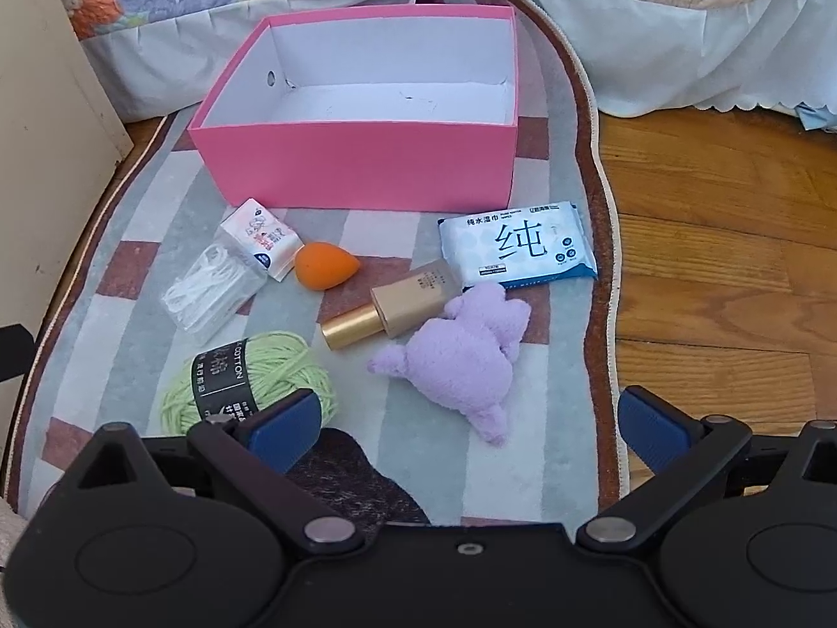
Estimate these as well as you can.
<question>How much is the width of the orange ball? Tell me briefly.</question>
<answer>I'd say 1.7 in.</answer>
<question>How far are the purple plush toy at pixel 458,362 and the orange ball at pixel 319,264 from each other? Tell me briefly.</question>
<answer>~5.4 in</answer>
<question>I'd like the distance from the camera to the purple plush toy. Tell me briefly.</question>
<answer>I'd say 12.4 in.</answer>
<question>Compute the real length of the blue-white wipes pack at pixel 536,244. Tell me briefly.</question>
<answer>4.7 in or so.</answer>
